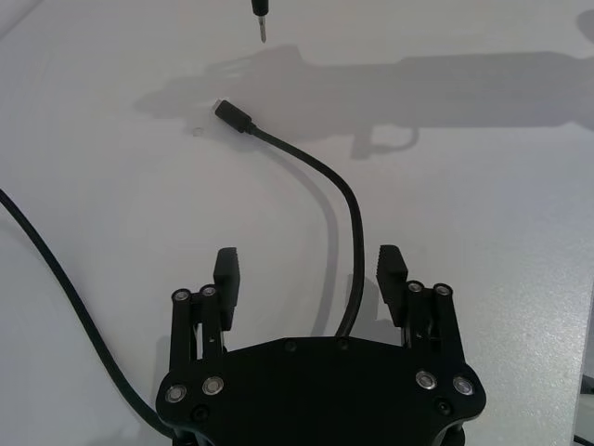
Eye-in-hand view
**Question:** the depth at the surface at (x=97, y=213)? (in cm) A rough figure will do. Don't use digits.
**Answer:** twenty-four centimetres

**Question:** Which one's nearer, the surface at (x=517, y=311) or the surface at (x=343, y=413)?
**Answer:** the surface at (x=343, y=413)

**Question:** how far away is the surface at (x=371, y=363) from the camera in this shot
(in cm) A rough figure will do. Don't use digits.
**Answer:** eleven centimetres

**Question:** Who's farther from the camera here, the surface at (x=14, y=44) or the surface at (x=41, y=159)?
**Answer:** the surface at (x=14, y=44)

**Question:** How far does the camera sit from the surface at (x=406, y=39)? (in cm) A rough figure will do. Don't use digits.
**Answer:** thirty-one centimetres

**Question:** Taking depth into account, what's the distance between the surface at (x=97, y=213) and the surface at (x=41, y=159)? (in cm) A rough figure will do. Don't use digits.
**Answer:** eight centimetres

